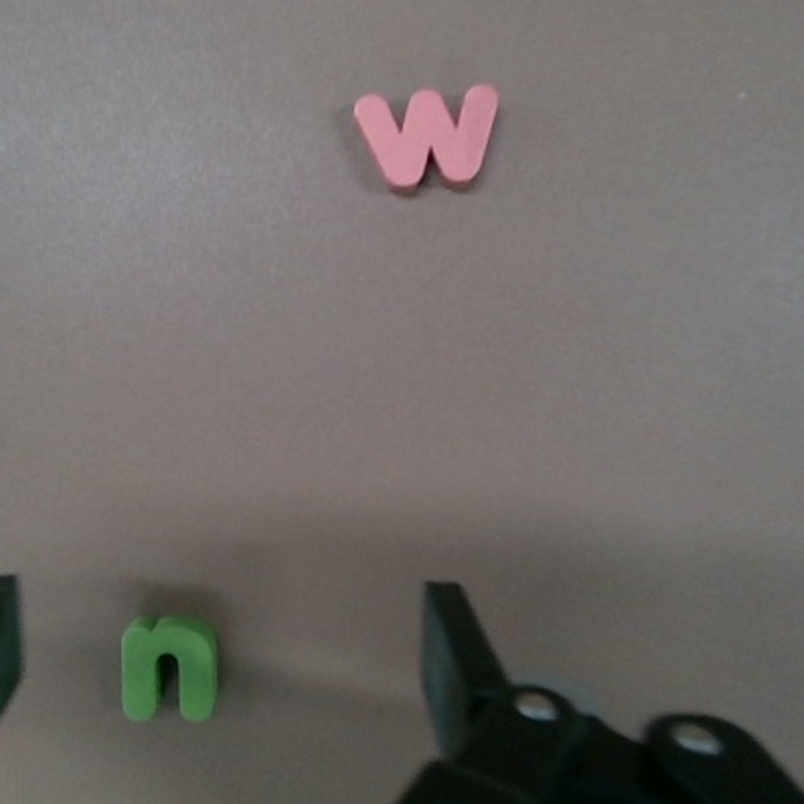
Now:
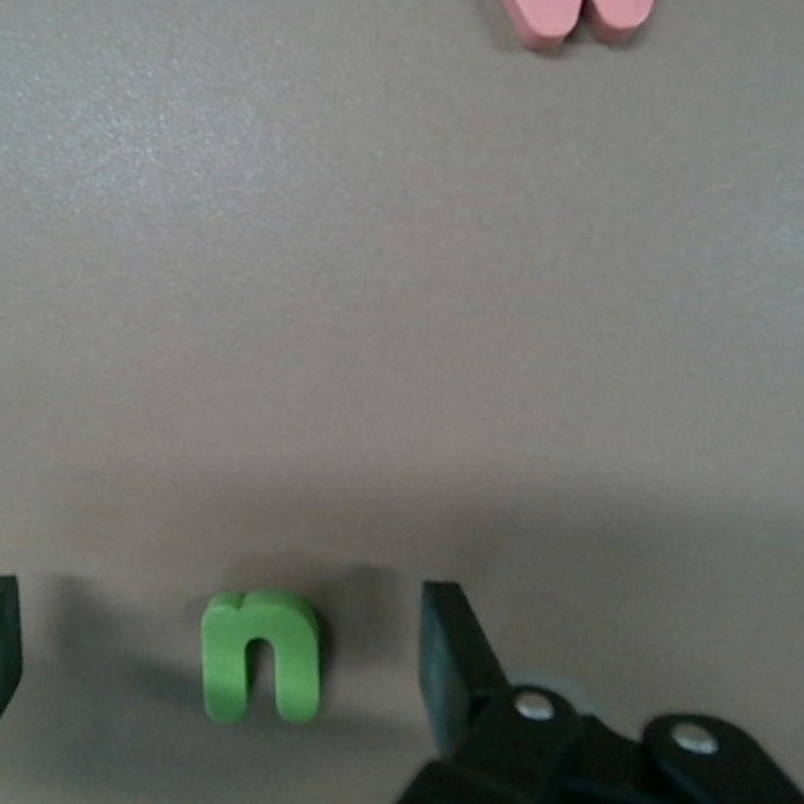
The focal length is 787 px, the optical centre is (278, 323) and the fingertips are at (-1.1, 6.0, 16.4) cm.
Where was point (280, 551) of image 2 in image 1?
[187, 583]
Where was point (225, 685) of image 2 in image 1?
[140, 692]
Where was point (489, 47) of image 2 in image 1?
[358, 188]
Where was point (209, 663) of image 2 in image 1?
[127, 674]
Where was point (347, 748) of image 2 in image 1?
[236, 744]
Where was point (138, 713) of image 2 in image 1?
[69, 716]
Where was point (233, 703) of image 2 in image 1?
[146, 706]
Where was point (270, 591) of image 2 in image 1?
[178, 615]
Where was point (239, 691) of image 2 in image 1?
[151, 696]
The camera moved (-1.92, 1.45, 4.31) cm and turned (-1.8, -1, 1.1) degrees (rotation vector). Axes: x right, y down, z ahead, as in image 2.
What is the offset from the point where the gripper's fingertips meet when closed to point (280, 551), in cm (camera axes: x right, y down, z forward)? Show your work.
Same point in image 1: (187, 583)
Lens distortion: small
With the camera's turn undone = (187, 583) rotated by (1.8, 1, -1.1) degrees = (206, 557)
Shift in x = 206 - 280 = -74 px
Pixels from centre = 206 - 278 = -72 px
Depth = (focal length * move right - pixels from centre * move ahead) / shift = (787 * (-1.92) - (-72) * 4.31) / (-74) = (-1511.04 - (-310.32)) / (-74) = -1200.72 / (-74) = 16.2 cm
Right of the camera = (x - centre x) * depth / focal length = (280 - 278) * 16.2 / 787 = 0.0 cm
Down from the camera = (y - centre y) * depth / focal length = (551 - 323) * 16.2 / 787 = 4.7 cm
From the fingertips = (right, down, depth) - fingertips = (0.0, 4.7, 16.2) - (-1.1, 6.0, 16.4) = (1.1, -1.3, -0.2) cm
If I closed now, would that point be between the fingertips? maybe
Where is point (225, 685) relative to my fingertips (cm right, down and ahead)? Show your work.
Same point in image 1: (140, 692)
Lens distortion: small
With the camera's turn undone = (140, 692) rotated by (1.8, 1, -1.1) degrees = (163, 664)
Shift in x = 163 - 225 = -62 px
Pixels from centre = 163 - 278 = -115 px
Depth = (focal length * move right - pixels from centre * move ahead) / shift = (787 * (-1.92) - (-115) * 4.31) / (-62) = (-1511.04 - (-495.65)) / (-62) = -1015.39 / (-62) = 16.4 cm
Right of the camera = (x - centre x) * depth / focal length = (225 - 278) * 16.4 / 787 = -1.1 cm
Down from the camera = (y - centre y) * depth / focal length = (685 - 323) * 16.4 / 787 = 7.5 cm
From the fingertips = (right, down, depth) - fingertips = (-1.1, 7.5, 16.4) - (-1.1, 6.0, 16.4) = (0.0, 1.5, 0.0) cm
If I closed now, would that point be between the fingertips? maybe
